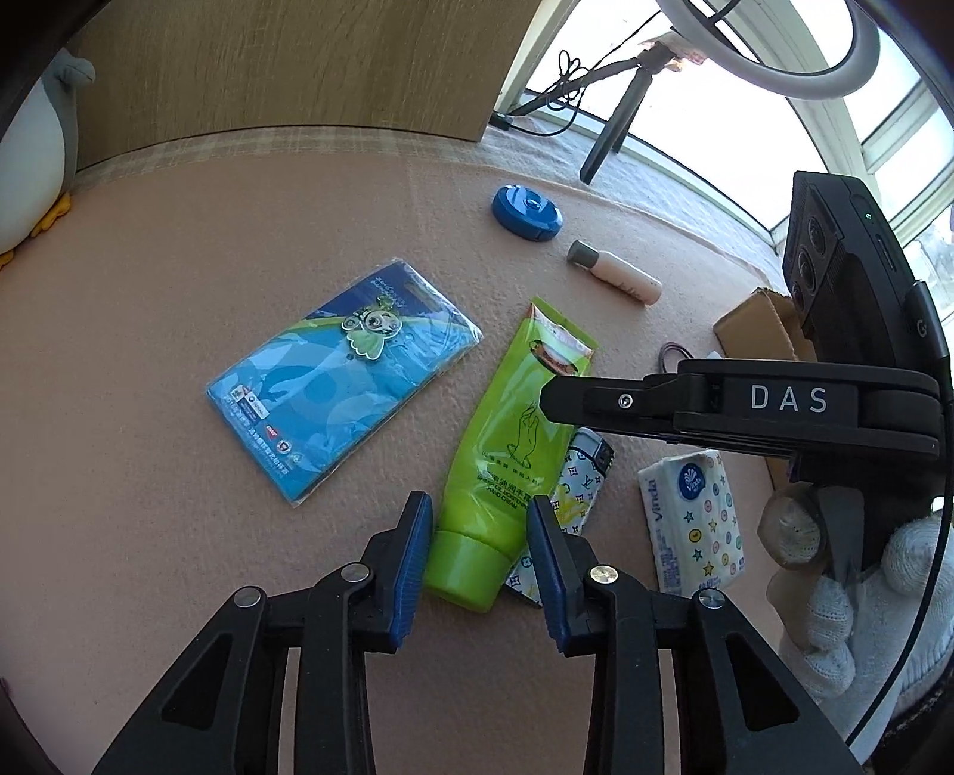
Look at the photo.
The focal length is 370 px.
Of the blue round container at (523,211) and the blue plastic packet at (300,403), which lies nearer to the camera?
The blue plastic packet.
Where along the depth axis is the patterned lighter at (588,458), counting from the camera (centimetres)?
About 15.9 cm.
